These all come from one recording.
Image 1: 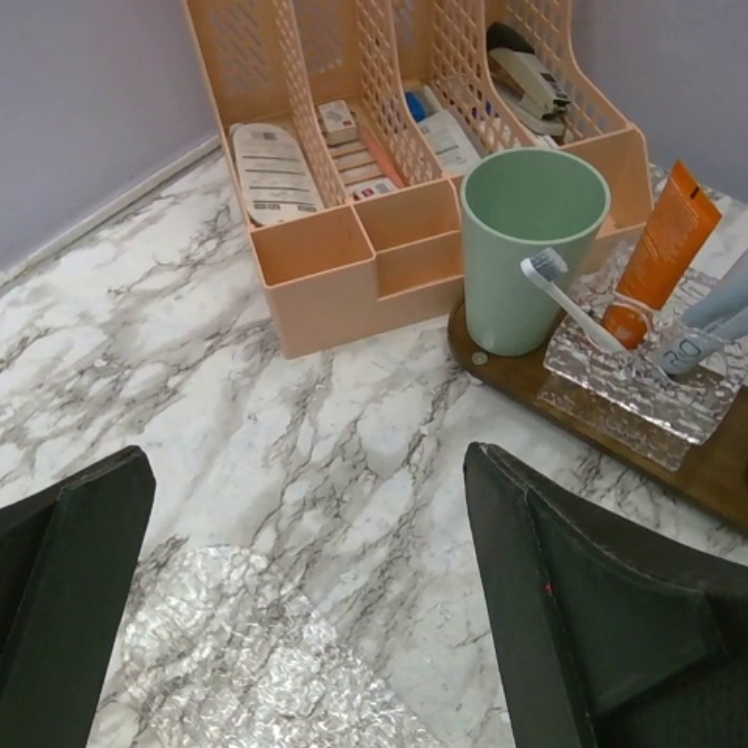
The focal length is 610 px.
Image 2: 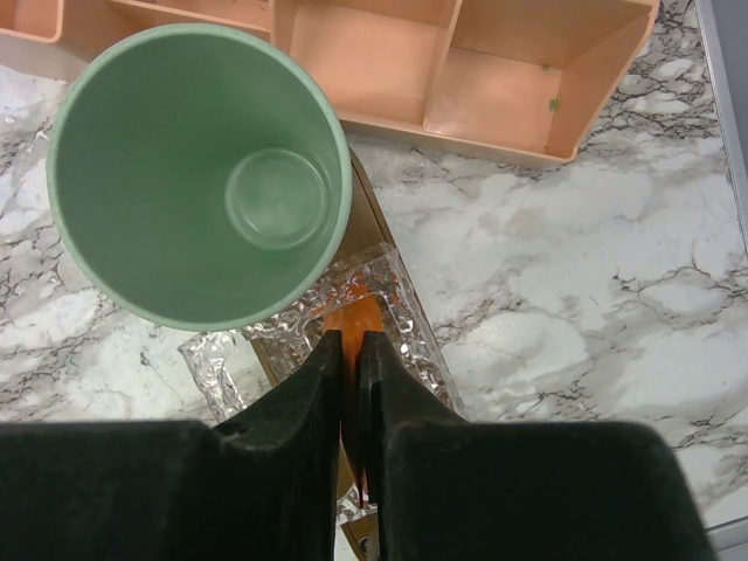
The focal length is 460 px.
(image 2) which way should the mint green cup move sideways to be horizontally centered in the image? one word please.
right

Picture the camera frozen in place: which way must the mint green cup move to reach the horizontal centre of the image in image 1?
left

